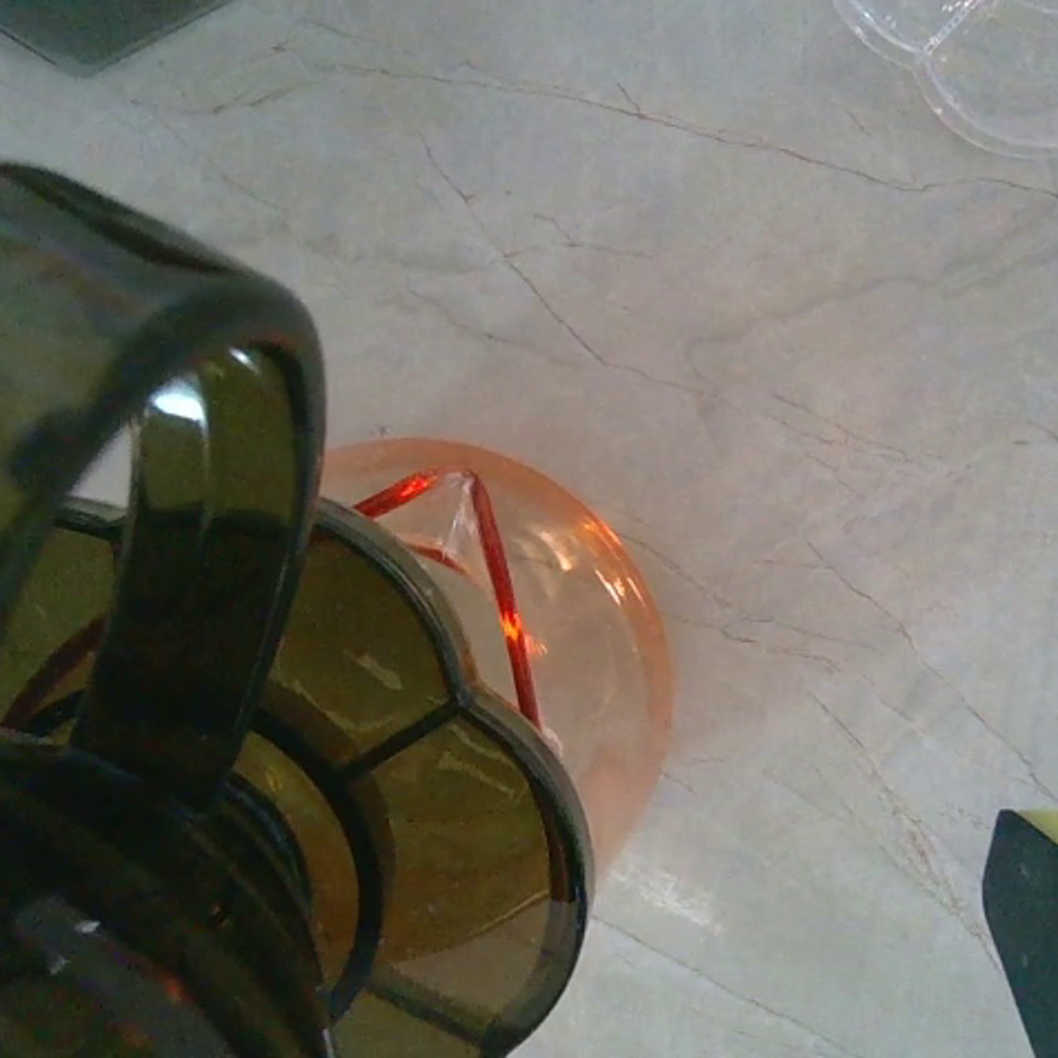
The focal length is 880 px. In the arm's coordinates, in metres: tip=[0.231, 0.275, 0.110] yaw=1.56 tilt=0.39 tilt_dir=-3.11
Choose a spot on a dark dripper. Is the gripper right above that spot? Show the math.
Dark dripper: pixel (403, 836)
Spot straight below the gripper: (611, 657)
Offset right in the picture ≈ -0.023 m
Offset up in the picture ≈ 0.000 m
Picture right, in the arm's axes = (cos(yaw), sin(yaw)) = (cos(1.56), sin(1.56)) = (0.011, 1.000)
Picture up, in the arm's axes = (-sin(yaw), cos(yaw)) = (-1.000, 0.011)
Move = offset right × picture right + offset up × picture up = -0.023 × (0.011, 1.000) + 0.000 × (-1.000, 0.011) = (0.000, -0.023) m
Goal = tip + move = (0.231, 0.275) + (0.000, -0.023) = (0.231, 0.252) m
Distance to move = √(0.000² + (-0.023)²) = 0.023 m
Lined up (within 0.02 m)? 0.023 ≥ 0.02, so no
